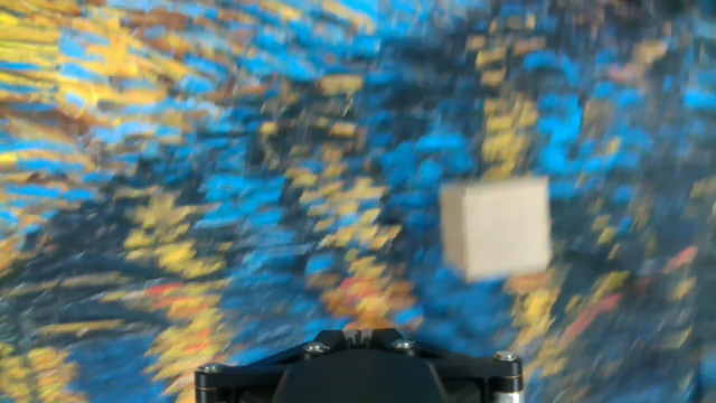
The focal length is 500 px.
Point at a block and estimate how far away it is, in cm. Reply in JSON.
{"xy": [496, 222], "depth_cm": 34.6}
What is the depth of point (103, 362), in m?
0.382
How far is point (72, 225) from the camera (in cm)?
36.8
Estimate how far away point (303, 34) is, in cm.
37.2
